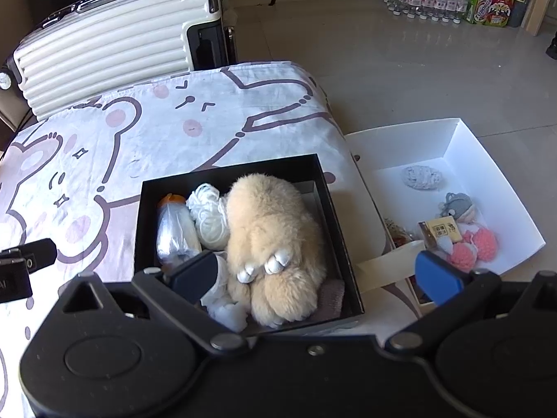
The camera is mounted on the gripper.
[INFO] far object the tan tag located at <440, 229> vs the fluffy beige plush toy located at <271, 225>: The tan tag
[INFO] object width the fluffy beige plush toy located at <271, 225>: 90 mm
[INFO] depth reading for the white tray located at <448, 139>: 609 mm
